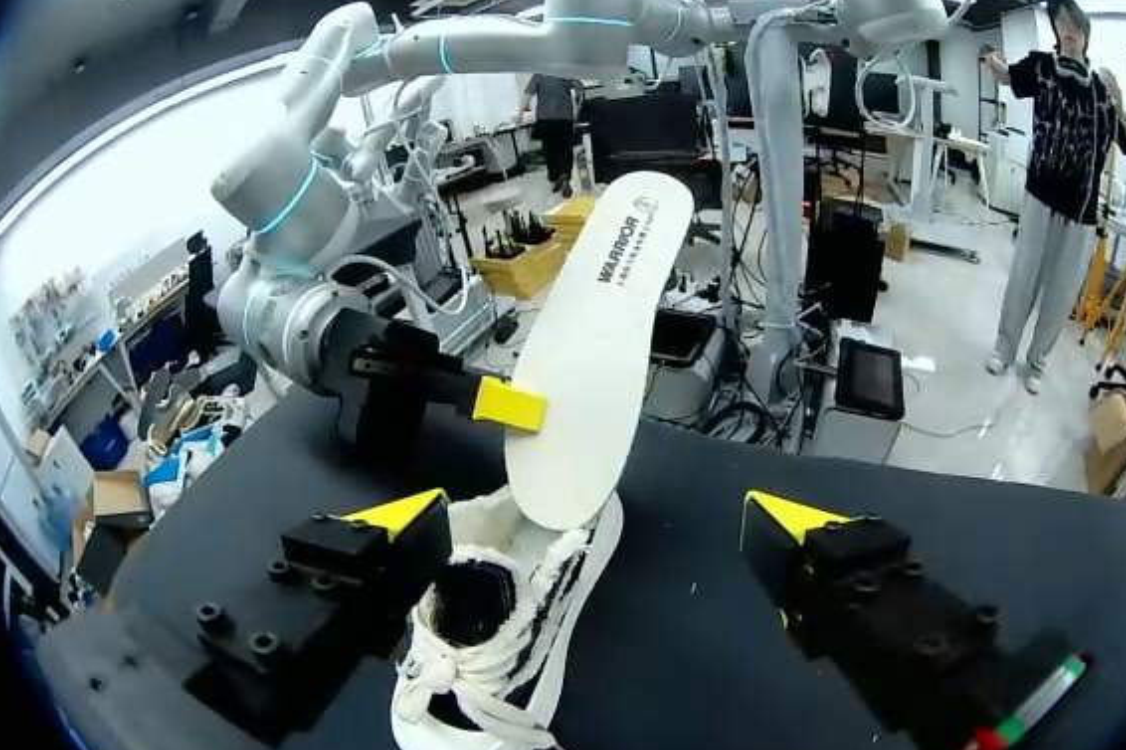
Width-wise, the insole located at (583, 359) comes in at 7 centimetres.
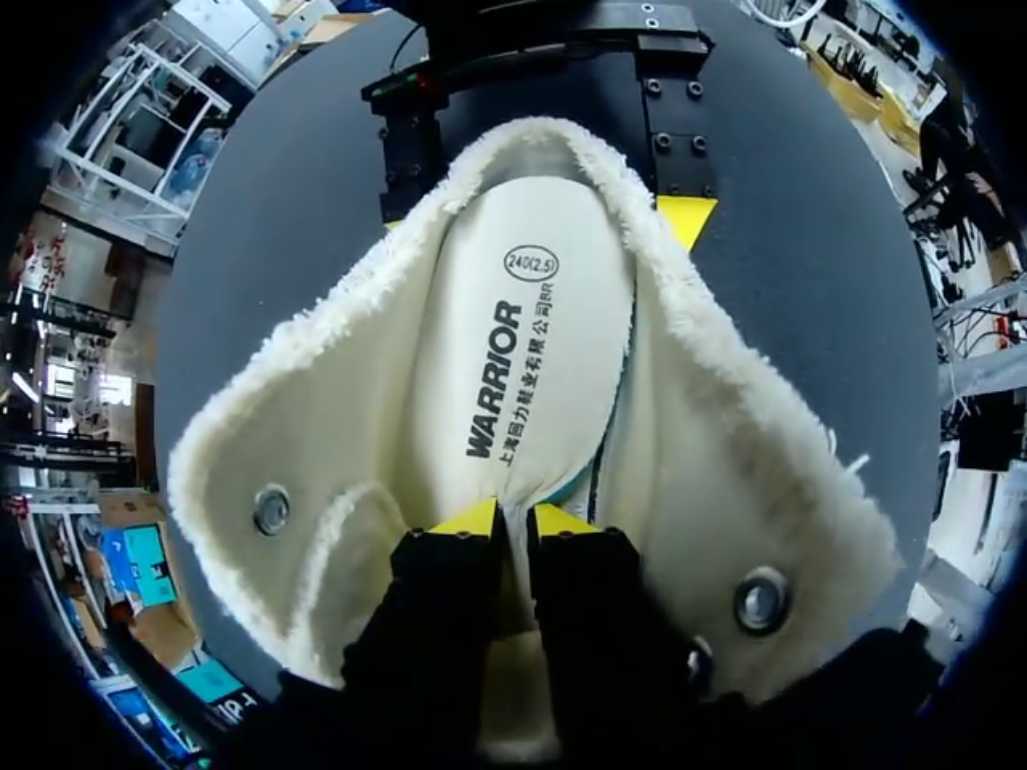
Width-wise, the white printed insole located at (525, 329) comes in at 6 centimetres.
